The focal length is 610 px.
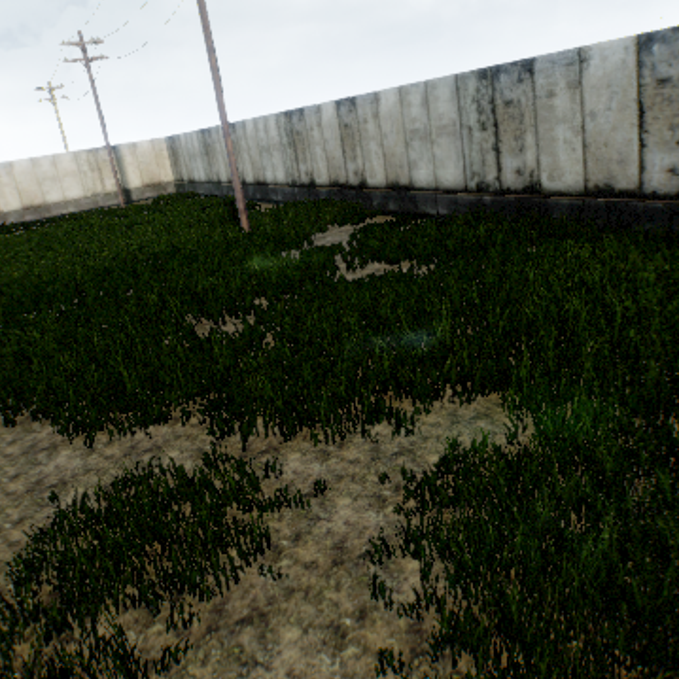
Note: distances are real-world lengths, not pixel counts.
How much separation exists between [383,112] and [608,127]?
25.2ft

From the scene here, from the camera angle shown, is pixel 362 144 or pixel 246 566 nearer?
pixel 246 566

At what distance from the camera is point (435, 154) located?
53.1ft

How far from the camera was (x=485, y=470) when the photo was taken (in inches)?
216

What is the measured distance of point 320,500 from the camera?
5488 millimetres

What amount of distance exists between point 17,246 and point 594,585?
947 inches

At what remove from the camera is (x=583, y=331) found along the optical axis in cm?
735

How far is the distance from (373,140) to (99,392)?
43.5ft

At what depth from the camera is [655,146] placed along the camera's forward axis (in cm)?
1093

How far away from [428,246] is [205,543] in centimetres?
895

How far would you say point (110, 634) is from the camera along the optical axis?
4.38 meters

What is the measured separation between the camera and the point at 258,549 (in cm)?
487

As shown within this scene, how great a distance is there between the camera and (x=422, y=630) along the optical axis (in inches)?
159

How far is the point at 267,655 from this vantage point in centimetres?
402

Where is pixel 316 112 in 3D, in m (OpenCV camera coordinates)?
(-0.81, -8.12, 20.98)

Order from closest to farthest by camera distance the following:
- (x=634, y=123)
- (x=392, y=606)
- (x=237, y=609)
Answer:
1. (x=392, y=606)
2. (x=237, y=609)
3. (x=634, y=123)

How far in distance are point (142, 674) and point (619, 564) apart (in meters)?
3.07

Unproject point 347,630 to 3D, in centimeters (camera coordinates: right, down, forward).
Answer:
(5, 189, 411)

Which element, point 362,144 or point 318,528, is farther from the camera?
point 362,144

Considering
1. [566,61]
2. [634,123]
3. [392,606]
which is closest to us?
[392,606]

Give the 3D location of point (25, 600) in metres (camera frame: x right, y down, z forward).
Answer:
(-2.24, 1.84, 4.43)

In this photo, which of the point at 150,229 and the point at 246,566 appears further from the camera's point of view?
the point at 150,229

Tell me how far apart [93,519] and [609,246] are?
30.4 ft
